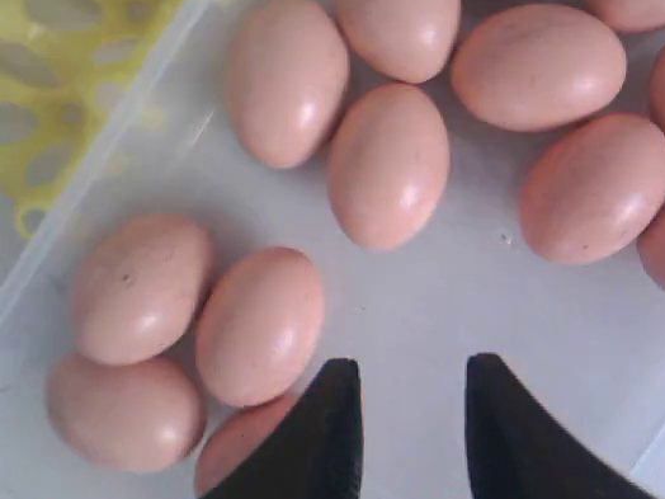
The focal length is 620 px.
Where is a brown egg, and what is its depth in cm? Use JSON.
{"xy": [539, 66], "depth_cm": 20.1}
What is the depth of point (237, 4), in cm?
24.2
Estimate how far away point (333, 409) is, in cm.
9.4
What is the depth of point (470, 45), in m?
0.21
